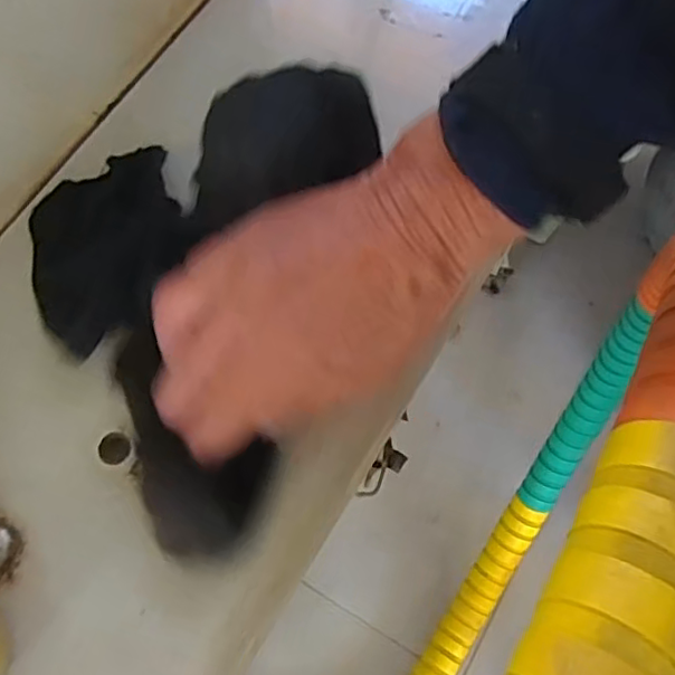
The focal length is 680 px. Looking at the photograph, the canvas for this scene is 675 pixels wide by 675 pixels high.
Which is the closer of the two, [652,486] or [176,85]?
[652,486]

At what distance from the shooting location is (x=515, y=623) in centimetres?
102.5

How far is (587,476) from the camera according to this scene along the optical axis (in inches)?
41.17

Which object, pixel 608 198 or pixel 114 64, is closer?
pixel 608 198

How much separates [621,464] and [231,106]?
8.89 inches

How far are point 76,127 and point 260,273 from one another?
0.643 ft

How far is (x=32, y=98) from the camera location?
390 mm

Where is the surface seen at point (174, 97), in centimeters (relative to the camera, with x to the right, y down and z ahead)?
(-9.2, -13.5, 38.2)

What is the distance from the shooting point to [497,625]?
1029 mm

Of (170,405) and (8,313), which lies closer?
(170,405)

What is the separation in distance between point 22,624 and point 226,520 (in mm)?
95

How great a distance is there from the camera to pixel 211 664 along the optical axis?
0.942ft

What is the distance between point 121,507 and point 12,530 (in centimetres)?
4.9

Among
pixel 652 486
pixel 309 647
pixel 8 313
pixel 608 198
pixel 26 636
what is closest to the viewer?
pixel 652 486

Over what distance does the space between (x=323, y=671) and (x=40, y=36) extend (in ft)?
2.960

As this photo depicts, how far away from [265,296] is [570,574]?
0.139 metres

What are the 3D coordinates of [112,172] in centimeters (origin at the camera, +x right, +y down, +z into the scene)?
(-11.8, -8.7, 35.7)

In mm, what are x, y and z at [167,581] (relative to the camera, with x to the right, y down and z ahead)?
(-73, 105, 292)

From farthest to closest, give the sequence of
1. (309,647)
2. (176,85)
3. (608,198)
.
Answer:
(309,647) > (176,85) > (608,198)

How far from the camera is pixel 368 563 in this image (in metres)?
1.064

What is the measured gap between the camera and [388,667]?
3.282 feet

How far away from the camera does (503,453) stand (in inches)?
44.41

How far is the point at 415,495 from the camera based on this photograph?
3.622 feet
